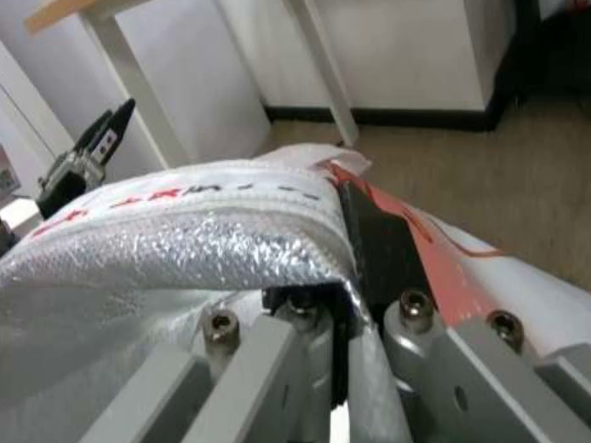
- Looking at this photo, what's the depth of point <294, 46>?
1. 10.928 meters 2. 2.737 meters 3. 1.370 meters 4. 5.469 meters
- 3.
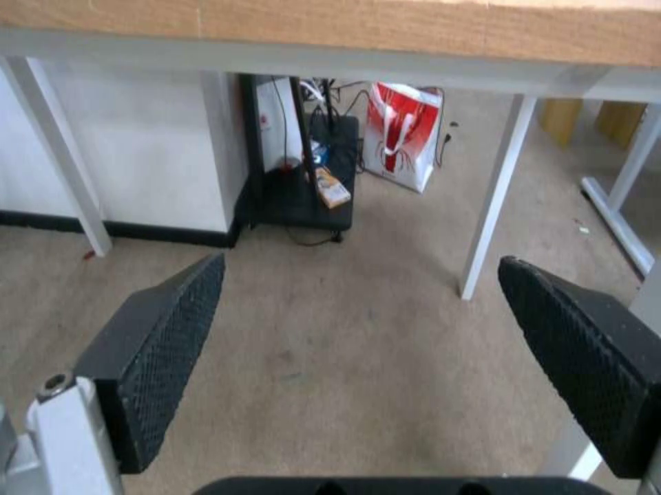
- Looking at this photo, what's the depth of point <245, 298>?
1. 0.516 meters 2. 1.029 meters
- 2.
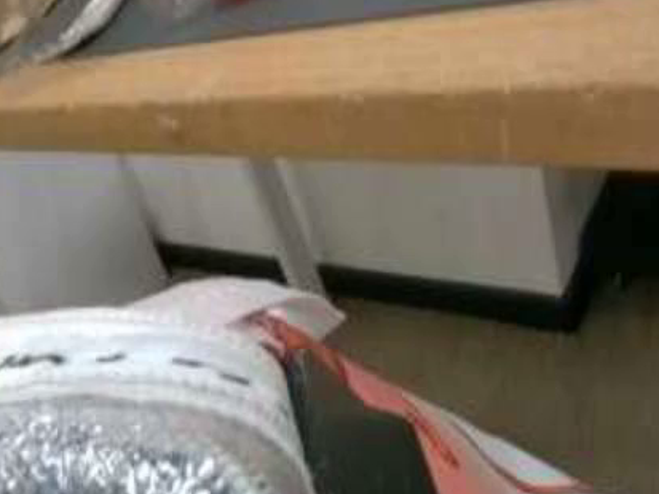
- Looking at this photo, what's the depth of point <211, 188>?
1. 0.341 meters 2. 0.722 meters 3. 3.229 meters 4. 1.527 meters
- 4.
